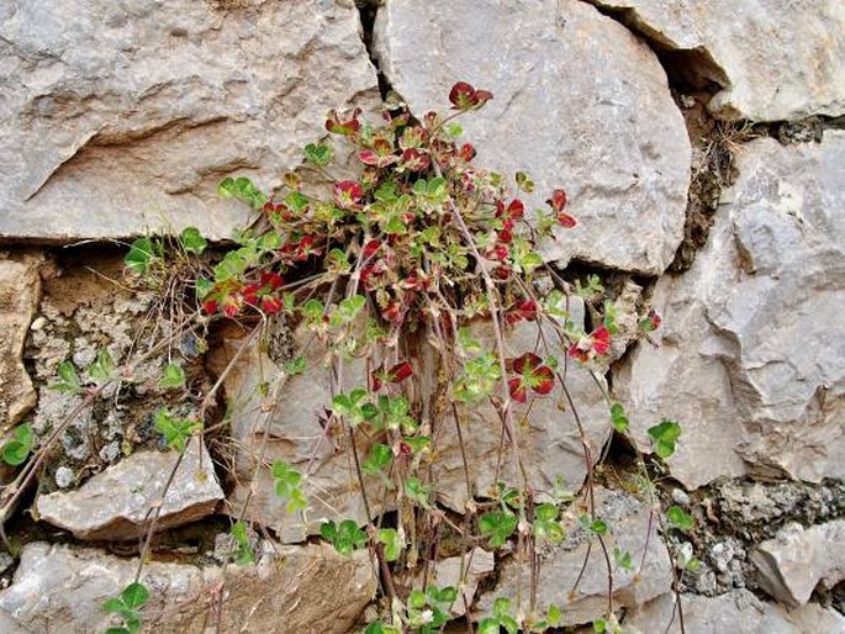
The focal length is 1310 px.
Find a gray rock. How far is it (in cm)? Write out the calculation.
Position in the image: (332, 454)
Edges: (236, 439), (610, 428)
Span in pixels = √((610 - 236)² + (439 - 428)²) = 374 px
Real span ≈ 24.0 cm
Depth = focal length × real span / span in pixels = 1310 × 24.0 / 374 = 84.1 cm
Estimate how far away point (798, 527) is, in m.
0.961
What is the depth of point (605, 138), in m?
0.899
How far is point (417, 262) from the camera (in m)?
0.807
